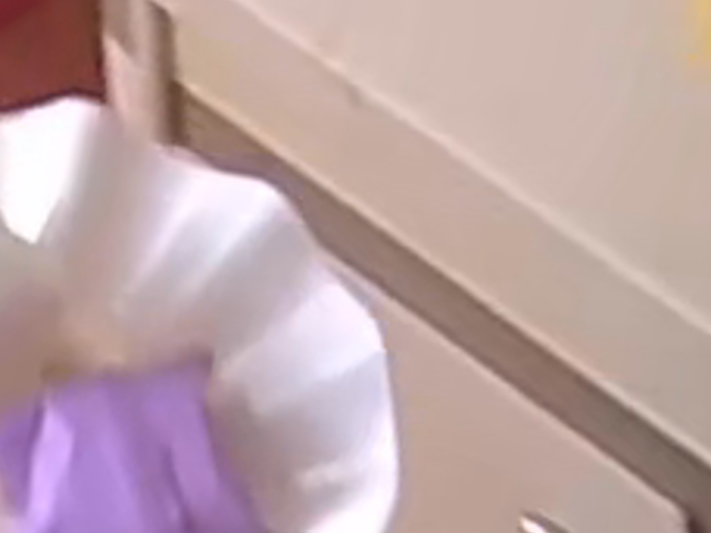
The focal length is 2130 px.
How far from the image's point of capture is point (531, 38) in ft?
2.184

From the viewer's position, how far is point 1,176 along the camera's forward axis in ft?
1.549

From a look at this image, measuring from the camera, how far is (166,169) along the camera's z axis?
0.466m

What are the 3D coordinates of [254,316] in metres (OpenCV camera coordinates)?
(-0.021, 0.010, 0.446)

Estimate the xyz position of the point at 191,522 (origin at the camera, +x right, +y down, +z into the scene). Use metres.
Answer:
(-0.030, 0.047, 0.396)

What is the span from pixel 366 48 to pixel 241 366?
0.229 metres

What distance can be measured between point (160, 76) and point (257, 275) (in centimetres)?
24.2

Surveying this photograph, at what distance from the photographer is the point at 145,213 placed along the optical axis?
1.519 ft

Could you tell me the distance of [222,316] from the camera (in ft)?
1.471

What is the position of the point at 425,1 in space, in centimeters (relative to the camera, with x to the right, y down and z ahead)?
(2.2, -8.3, 66.2)

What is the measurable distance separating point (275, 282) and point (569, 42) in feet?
0.802

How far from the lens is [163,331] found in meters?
0.450

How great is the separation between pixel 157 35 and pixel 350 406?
27.0 cm

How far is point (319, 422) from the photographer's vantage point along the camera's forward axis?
16.84 inches

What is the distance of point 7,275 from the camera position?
1.340 feet

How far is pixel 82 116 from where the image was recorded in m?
0.472
